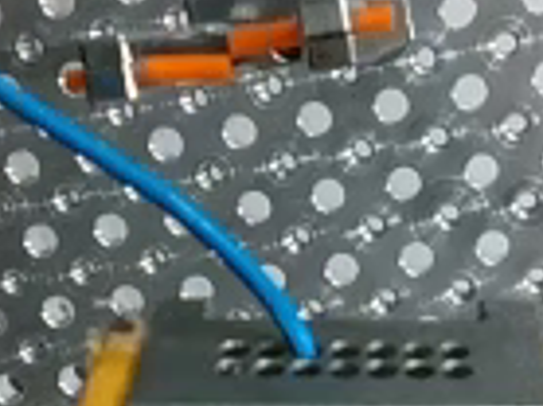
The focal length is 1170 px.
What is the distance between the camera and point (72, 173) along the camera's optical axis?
329mm

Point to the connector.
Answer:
(337, 380)

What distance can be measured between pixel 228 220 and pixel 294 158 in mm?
26

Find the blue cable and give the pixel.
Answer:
[9,99]

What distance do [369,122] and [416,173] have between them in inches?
0.75

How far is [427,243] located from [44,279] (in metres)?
0.108

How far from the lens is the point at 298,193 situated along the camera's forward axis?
0.332m

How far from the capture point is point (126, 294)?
333 millimetres

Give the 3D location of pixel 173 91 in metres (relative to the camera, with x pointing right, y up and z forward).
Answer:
(-0.026, 0.030, 0.328)

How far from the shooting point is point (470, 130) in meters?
0.324

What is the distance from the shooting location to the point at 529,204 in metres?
0.325

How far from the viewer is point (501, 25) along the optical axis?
31.7cm

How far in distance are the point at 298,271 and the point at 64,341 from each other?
0.070 m

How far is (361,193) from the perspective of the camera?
1.089 ft

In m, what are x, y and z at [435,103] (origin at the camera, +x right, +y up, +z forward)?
(0.045, 0.027, 0.325)

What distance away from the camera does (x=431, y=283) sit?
0.333 meters
